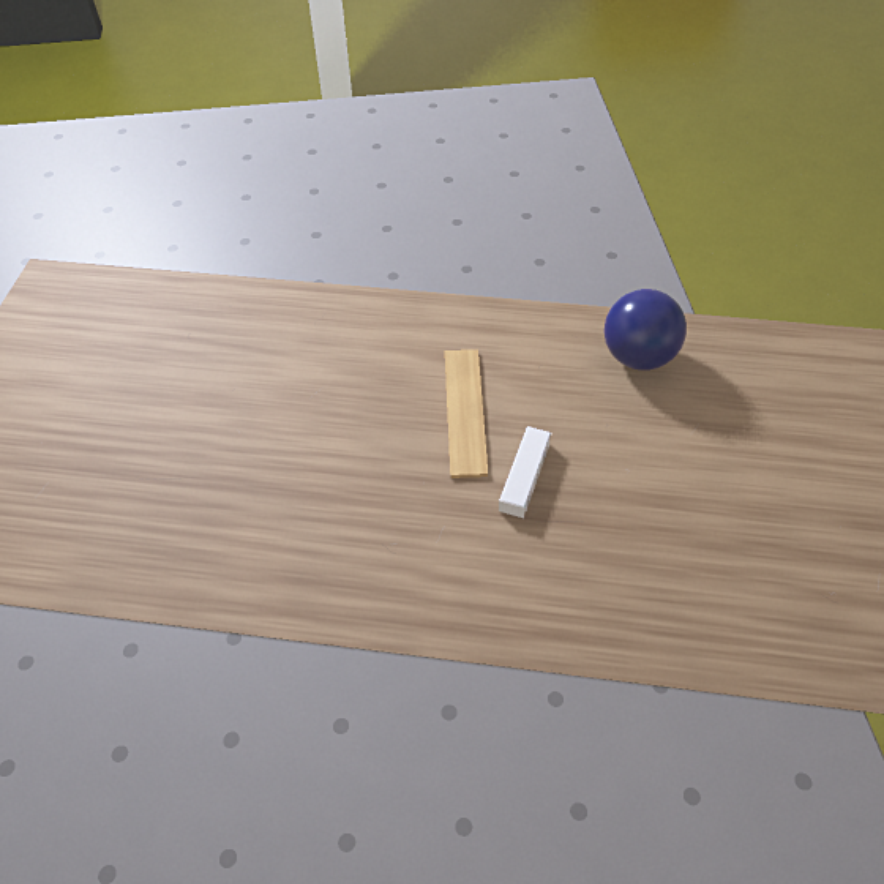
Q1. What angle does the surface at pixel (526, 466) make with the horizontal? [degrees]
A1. roughly 0°

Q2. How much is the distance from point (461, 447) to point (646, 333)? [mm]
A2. roughly 126 millimetres

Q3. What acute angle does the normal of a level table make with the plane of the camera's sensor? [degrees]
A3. roughly 53°

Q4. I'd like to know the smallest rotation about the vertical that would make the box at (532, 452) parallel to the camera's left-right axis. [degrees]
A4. roughly 70°

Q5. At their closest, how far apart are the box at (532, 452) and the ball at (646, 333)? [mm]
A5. roughly 67 millimetres

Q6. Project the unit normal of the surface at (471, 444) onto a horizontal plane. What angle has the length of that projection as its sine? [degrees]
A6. roughly 0°

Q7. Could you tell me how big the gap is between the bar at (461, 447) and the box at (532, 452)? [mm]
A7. roughly 13 millimetres

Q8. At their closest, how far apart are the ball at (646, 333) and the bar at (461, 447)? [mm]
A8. roughly 78 millimetres

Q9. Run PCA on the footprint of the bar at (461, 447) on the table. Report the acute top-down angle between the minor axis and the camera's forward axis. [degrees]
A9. roughly 88°

